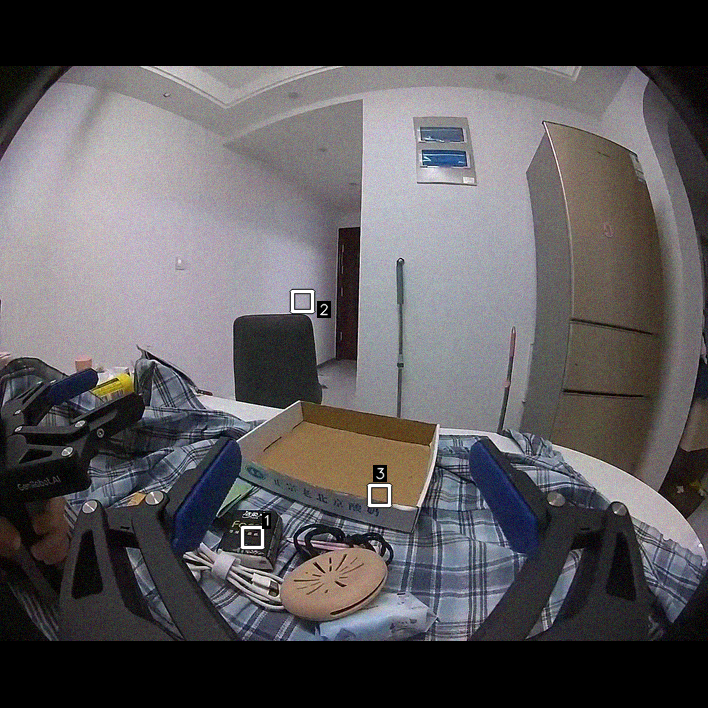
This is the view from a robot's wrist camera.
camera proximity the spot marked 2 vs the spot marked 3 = spot marked 3
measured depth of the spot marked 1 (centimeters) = 19
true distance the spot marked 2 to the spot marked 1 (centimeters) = 335
